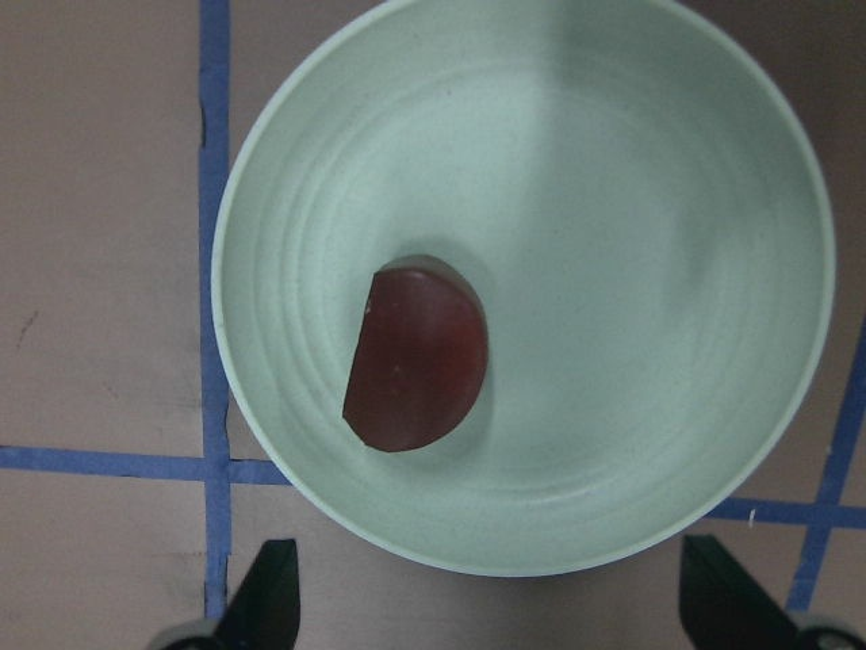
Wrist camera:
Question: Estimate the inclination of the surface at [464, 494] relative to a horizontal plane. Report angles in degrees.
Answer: approx. 23 degrees

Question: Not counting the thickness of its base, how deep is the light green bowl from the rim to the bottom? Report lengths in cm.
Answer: approx. 2.2 cm

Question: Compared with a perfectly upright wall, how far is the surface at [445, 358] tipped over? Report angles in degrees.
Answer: approx. 84 degrees

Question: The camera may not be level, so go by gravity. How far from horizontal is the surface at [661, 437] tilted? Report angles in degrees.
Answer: approx. 24 degrees

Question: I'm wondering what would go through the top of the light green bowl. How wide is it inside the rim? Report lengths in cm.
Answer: approx. 19.1 cm

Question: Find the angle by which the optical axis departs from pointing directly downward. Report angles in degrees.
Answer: approx. 15 degrees

